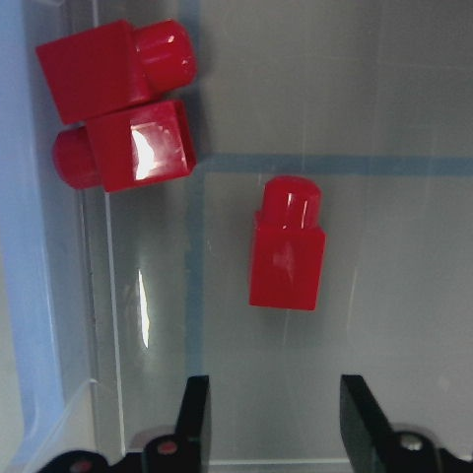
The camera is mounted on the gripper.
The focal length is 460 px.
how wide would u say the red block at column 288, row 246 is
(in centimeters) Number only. 3.0
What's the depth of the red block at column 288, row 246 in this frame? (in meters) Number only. 0.191
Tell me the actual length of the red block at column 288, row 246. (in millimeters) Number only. 57
